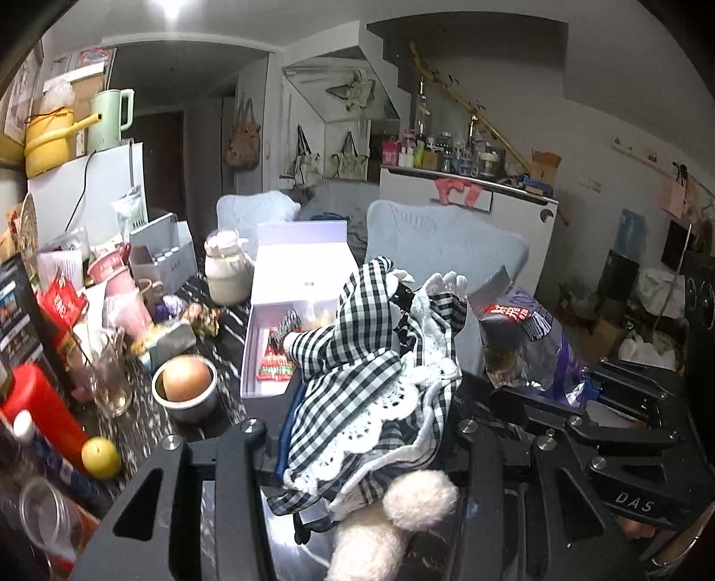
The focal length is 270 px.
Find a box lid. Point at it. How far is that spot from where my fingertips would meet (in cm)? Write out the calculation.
Where the fingertips would meet: at (355, 373), depth: about 13.1 cm
Box lid: at (304, 261), depth: about 59.1 cm
Ahead = object depth - fingertip depth = 59.1 - 13.1 = 46.0 cm
Right of the fingertips: about -11.4 cm
Down from the fingertips: about -12.5 cm
Distance = sqrt(ahead^2 + right^2 + down^2) = sqrt(46.0^2 + (-11.4)^2 + (-12.5)^2) = 49.0 cm
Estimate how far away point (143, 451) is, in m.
0.24
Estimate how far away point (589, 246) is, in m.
1.79
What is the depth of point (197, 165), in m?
2.81
